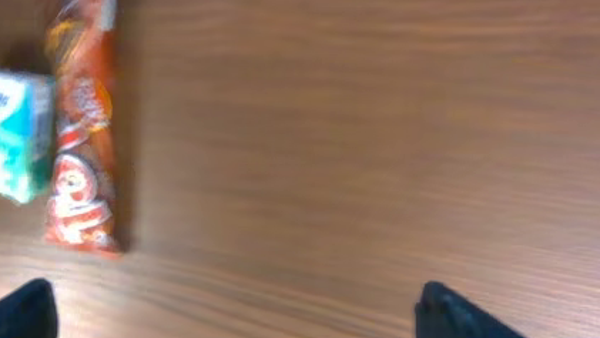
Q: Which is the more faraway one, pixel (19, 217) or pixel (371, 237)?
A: Pixel (19, 217).
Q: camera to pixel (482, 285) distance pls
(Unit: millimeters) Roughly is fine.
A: 241 mm.
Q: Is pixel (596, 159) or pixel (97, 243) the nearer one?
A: Pixel (596, 159).
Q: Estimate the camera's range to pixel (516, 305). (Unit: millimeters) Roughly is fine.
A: 240 mm.
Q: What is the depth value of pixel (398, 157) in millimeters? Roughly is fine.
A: 236 mm.
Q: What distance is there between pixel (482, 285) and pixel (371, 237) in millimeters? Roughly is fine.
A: 56 mm.
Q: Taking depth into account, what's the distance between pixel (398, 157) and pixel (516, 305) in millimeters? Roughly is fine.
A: 89 mm.
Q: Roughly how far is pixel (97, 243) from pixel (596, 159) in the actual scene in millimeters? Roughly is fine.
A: 257 mm.
